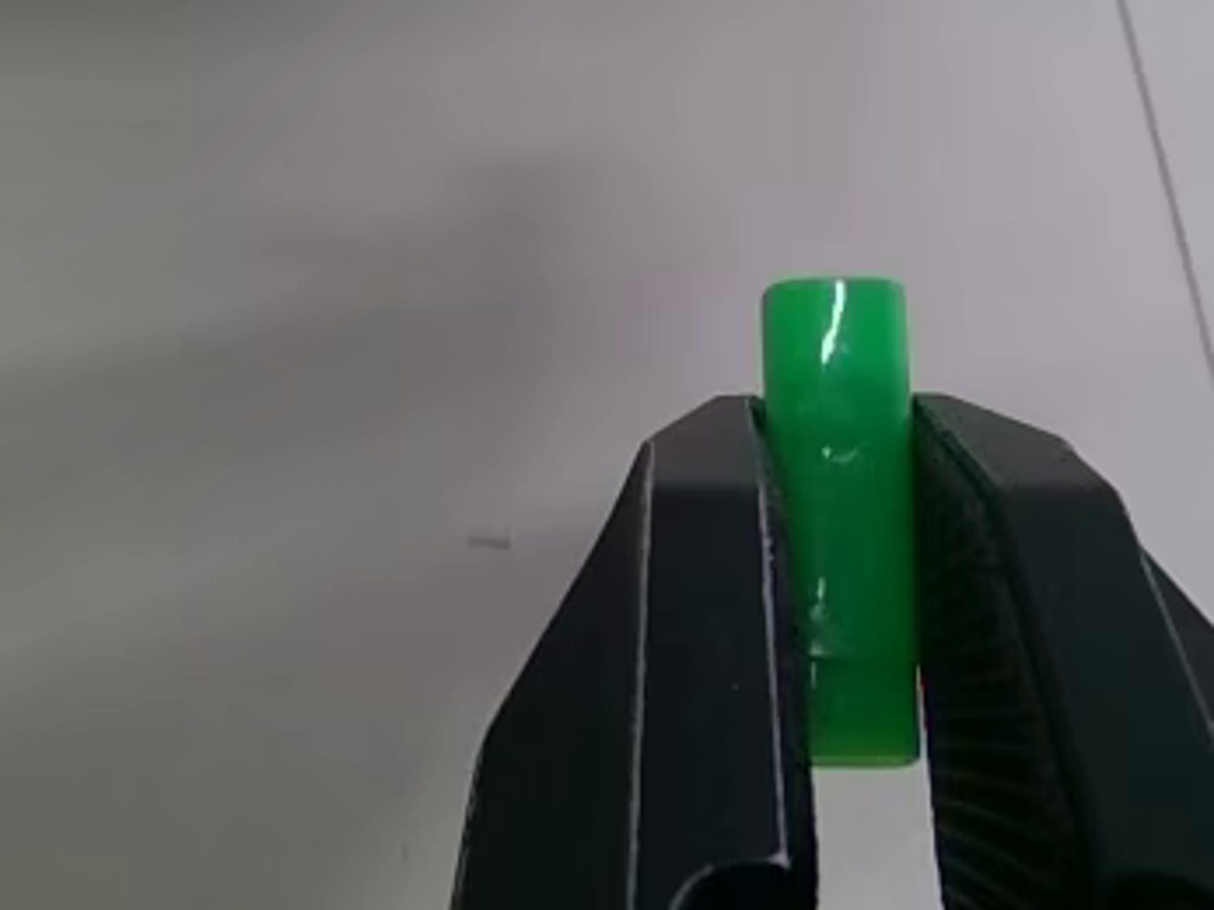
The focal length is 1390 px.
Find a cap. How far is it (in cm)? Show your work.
Pixel: (837, 432)
Edge pixels: (835, 277), (845, 764)
Size in the image = √((845 - 835)² + (764 - 277)²) = 487 px
Actual size ≈ 3.3 cm
Depth = focal length × actual size / size in the image = 1390 × 3.3 / 487 = 9.4 cm
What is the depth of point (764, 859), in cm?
5.9
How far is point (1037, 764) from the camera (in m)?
0.06
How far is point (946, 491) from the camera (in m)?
0.08
